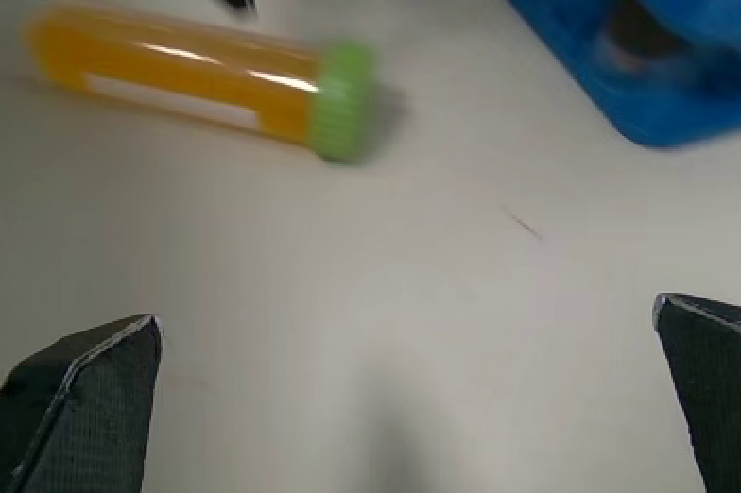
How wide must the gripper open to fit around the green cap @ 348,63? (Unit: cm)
1.6 centimeters
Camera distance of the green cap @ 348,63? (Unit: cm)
21.2 centimeters
